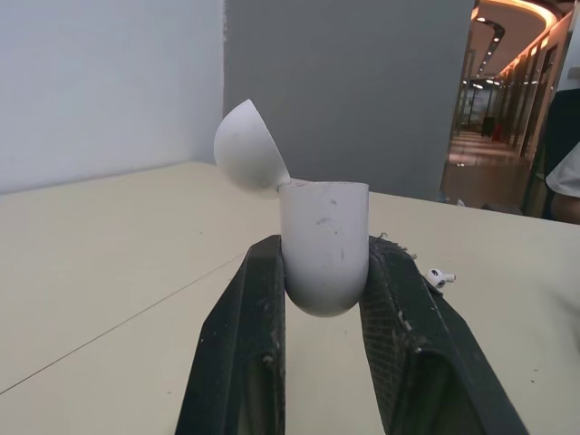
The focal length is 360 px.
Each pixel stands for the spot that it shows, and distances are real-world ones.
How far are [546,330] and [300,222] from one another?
0.910 ft

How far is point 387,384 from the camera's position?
0.07m

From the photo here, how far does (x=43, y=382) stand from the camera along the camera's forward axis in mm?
200

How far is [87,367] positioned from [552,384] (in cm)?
27.9

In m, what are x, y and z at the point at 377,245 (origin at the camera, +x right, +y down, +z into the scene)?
(0.020, 0.006, 0.085)

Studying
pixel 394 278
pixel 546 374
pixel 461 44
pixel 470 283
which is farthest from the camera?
pixel 461 44

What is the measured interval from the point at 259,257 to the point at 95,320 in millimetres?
228

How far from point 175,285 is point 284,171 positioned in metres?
0.24

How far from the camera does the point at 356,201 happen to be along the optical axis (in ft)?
0.26

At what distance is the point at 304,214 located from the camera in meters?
0.08

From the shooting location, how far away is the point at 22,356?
217mm

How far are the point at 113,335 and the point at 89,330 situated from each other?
0.02m

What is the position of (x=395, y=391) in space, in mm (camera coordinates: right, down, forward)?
(19, 31, 65)

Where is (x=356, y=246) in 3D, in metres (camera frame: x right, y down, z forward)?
(0.015, 0.006, 0.080)

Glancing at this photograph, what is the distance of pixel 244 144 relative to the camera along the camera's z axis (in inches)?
3.54

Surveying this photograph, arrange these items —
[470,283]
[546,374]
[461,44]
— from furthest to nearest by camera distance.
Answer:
[461,44], [470,283], [546,374]

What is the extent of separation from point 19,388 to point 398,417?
22.0 cm

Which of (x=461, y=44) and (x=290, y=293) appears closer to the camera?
(x=290, y=293)

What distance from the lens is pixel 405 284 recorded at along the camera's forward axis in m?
0.07

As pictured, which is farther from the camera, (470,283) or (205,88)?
(205,88)

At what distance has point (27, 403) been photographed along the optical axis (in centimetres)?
18.6

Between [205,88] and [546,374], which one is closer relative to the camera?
[546,374]

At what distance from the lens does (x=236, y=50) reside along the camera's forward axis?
0.80 meters
